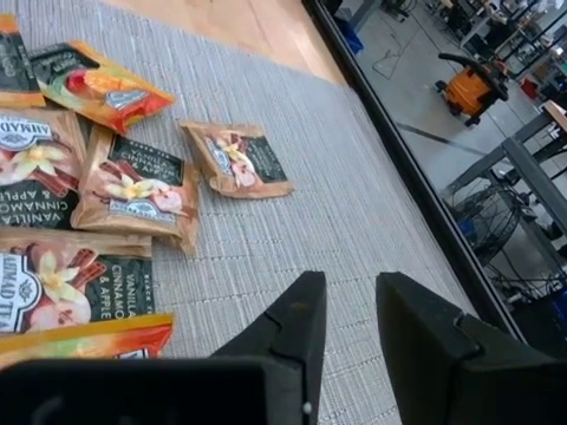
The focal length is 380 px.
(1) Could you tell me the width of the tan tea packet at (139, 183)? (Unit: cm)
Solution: approximately 6.2 cm
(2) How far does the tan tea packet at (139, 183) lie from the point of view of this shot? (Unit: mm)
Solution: approximately 212 mm
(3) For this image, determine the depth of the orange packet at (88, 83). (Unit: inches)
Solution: approximately 9.0 in
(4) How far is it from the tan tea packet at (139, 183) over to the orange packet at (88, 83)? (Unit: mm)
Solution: approximately 75 mm
